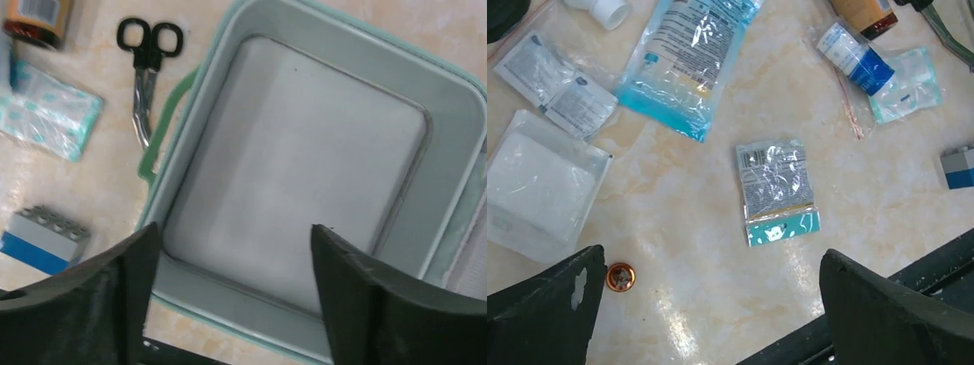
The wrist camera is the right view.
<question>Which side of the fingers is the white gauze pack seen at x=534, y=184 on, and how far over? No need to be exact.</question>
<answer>Left 6in</answer>
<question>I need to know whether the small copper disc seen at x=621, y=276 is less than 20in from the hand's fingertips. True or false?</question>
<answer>True</answer>
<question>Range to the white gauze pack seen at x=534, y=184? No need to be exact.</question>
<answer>13in</answer>
